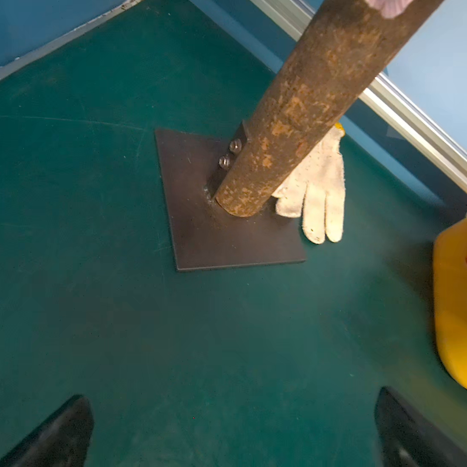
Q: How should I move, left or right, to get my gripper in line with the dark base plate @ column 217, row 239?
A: left
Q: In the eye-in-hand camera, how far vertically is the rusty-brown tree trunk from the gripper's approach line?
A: up by 0.104 m
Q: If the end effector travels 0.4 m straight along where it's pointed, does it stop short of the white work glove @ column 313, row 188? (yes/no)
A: no
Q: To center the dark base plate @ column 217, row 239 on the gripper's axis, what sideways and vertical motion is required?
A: left by 0.012 m / down by 0.033 m
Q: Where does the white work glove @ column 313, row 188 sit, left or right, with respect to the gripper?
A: right
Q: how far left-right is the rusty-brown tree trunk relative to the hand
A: right by 0.063 m
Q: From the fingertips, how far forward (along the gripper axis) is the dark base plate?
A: around 0.165 m
